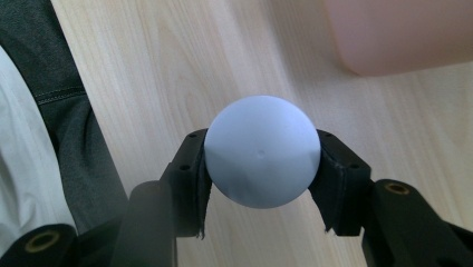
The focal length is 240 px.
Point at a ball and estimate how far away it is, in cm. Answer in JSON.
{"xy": [261, 142], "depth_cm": 7.5}
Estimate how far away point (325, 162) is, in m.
0.08
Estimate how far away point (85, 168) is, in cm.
25.1
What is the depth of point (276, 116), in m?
0.08
